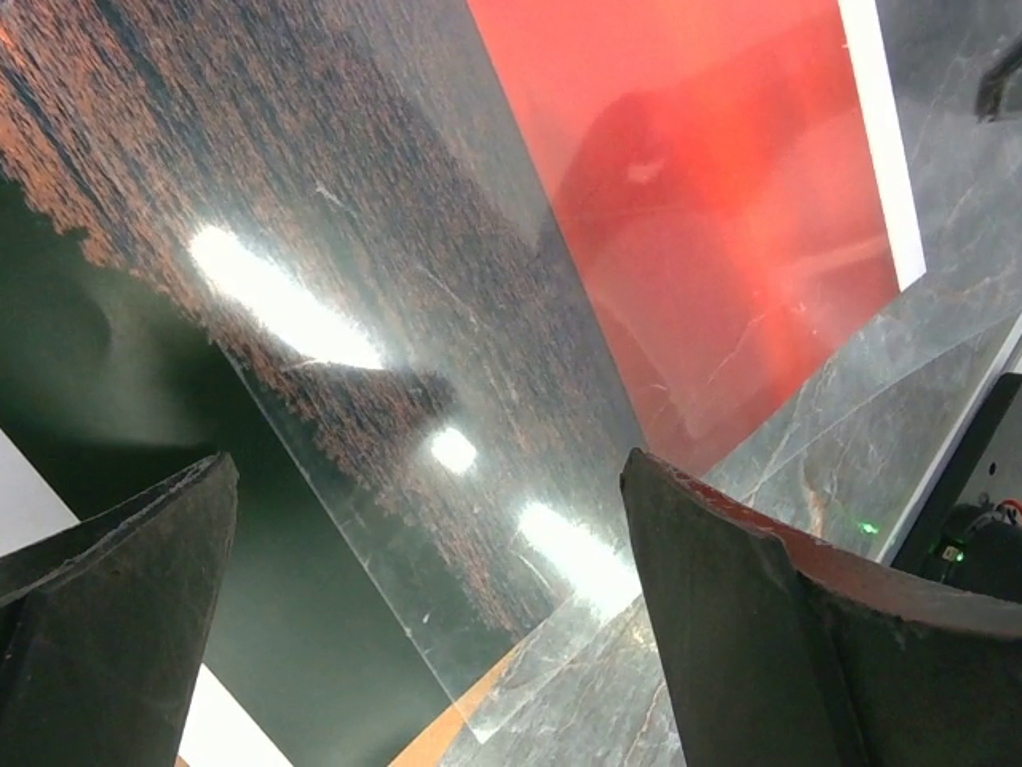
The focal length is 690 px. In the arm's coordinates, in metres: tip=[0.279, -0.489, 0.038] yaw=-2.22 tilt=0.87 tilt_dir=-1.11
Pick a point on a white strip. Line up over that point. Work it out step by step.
White strip: at (903, 254)
Spot straight below the gripper: (383, 450)
Error right in the picture ~ 0.224 m
Error up in the picture ~ 0.053 m
Picture right, in the arm's axes = (cos(yaw), sin(yaw)) = (cos(-2.22), sin(-2.22)) = (-0.605, -0.797)
Picture up, in the arm's axes = (-sin(yaw), cos(yaw)) = (0.797, -0.605)
Move = error right * picture right + error up * picture up = 0.224 * (-0.605, -0.797) + 0.053 * (0.797, -0.605) = (-0.093, -0.211) m
Goal = tip + move = (0.279, -0.489) + (-0.093, -0.211) = (0.186, -0.700) m
Length of the move = sqrt((-0.093)**2 + (-0.211)**2) = 0.231 m
Lined up before the move (within 0.02 m)? 0.231 >= 0.02, so no
